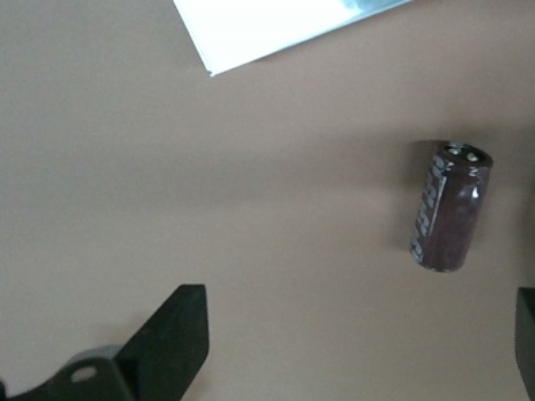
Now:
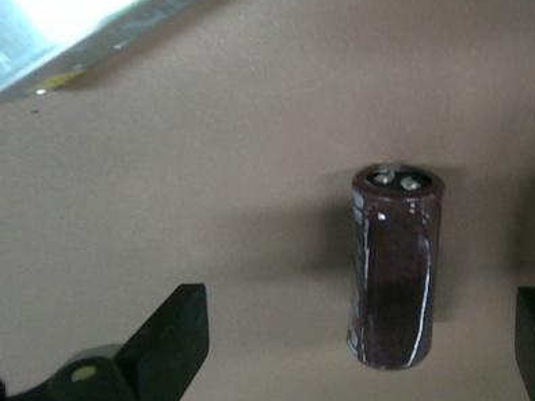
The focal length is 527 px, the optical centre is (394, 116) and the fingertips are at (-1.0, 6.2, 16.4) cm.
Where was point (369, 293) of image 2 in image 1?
[435, 224]
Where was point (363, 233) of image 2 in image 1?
[439, 185]
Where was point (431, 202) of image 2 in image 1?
[484, 171]
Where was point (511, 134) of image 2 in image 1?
out of view
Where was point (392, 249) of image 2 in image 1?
[455, 197]
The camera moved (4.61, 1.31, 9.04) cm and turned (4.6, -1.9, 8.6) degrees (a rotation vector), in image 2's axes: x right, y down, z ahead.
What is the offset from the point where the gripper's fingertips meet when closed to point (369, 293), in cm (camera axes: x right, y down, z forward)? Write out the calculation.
Match in image 1: (435, 224)
Lens distortion: small
With the camera's turn undone = (435, 224) rotated by (-4.6, 1.9, -8.6) degrees = (473, 260)
Disparity in x = 473 - 369 = 104 px
Pixels from centre = 473 - 394 = 79 px
Depth = (focal length · move right - pixels from centre · move ahead) / disparity = (527 · 4.61 - 79 · 9.04) / 104 = (2429.47 - 714.16) / 104 = 1715.31 / 104 = 16.5 cm
Right of the camera = (x - centre x) · depth / focal length = (369 - 394) · 16.5 / 527 = -0.8 cm
Down from the camera = (y - centre y) · depth / focal length = (293 - 116) · 16.5 / 527 = 5.5 cm
From the fingertips = (right, down, depth) - fingertips = (-0.8, 5.5, 16.5) - (-1.0, 6.2, 16.4) = (0.2, -0.7, 0.1) cm
Between the fingers? yes
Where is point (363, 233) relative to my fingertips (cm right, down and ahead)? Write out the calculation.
Match in image 1: (439, 185)
Lens distortion: small
With the camera's turn undone = (439, 185) rotated by (-4.6, 1.9, -8.6) degrees = (471, 220)
Disparity in x = 471 - 363 = 108 px
Pixels from centre = 471 - 394 = 77 px
Depth = (focal length · move right - pixels from centre · move ahead) / disparity = (527 · 4.61 - 77 · 9.04) / 108 = (2429.47 - 696.08) / 108 = 1733.39 / 108 = 16.0 cm
Right of the camera = (x - centre x) · depth / focal length = (363 - 394) · 16.0 / 527 = -0.9 cm
Down from the camera = (y - centre y) · depth / focal length = (233 - 116) · 16.0 / 527 = 3.6 cm
From the fingertips = (right, down, depth) - fingertips = (-0.9, 3.6, 16.0) - (-1.0, 6.2, 16.4) = (0.1, -2.6, -0.4) cm
Between the fingers? no
